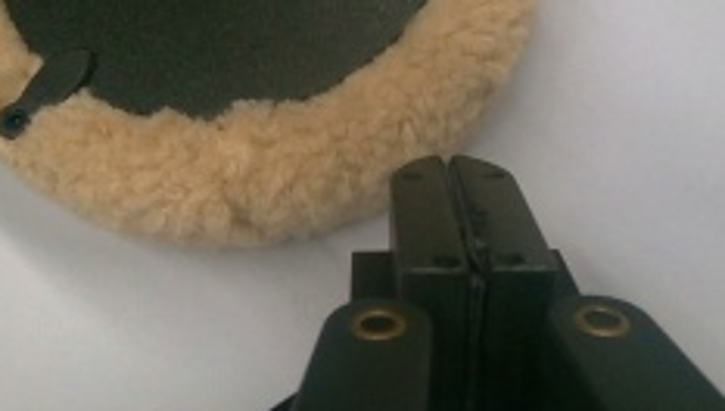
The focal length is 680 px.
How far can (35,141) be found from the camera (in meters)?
0.131

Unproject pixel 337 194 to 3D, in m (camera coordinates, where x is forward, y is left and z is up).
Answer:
(0.112, 0.004, 0.002)

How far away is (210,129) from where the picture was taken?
11.4cm

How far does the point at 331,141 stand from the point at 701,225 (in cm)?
8.3

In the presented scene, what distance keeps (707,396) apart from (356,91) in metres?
0.072

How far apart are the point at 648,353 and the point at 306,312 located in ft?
0.269

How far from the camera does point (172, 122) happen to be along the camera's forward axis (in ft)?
0.380

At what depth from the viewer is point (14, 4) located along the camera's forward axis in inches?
5.19

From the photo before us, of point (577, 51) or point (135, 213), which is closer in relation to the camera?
point (135, 213)

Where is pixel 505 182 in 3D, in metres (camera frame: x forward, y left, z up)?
(0.096, -0.020, 0.003)

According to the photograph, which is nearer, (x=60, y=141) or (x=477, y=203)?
(x=477, y=203)

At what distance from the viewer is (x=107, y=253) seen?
143mm

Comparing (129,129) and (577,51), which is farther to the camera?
(577,51)

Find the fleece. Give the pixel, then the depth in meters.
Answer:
(244, 182), 0.121 meters

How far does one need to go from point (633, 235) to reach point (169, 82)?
0.097m

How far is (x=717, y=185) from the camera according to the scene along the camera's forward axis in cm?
14.2

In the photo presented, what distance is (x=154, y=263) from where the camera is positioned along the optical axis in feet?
0.465

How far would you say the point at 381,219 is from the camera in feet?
0.422
